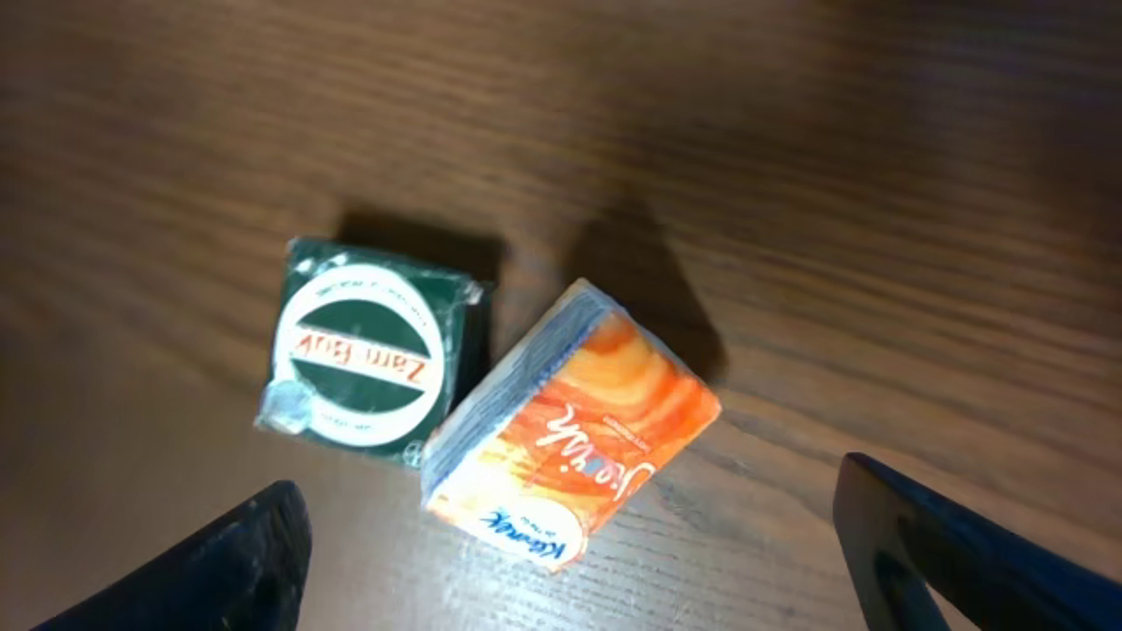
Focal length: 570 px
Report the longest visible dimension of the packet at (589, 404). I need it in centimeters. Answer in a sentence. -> The longest measurement of the packet at (589, 404) is around 7.3 centimeters.
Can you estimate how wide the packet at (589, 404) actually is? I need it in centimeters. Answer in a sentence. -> For the packet at (589, 404), the width is 5.1 centimeters.
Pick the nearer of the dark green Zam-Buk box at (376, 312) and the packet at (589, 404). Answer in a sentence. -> Checking the dark green Zam-Buk box at (376, 312) against the packet at (589, 404), the one with less depth is the packet.
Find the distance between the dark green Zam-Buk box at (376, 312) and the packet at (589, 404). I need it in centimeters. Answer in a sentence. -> Measured in 3D, the distance from the dark green Zam-Buk box at (376, 312) to the packet at (589, 404) is 7.3 centimeters.
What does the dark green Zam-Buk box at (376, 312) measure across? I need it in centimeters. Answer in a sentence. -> For the dark green Zam-Buk box at (376, 312), the width is 6.1 centimeters.
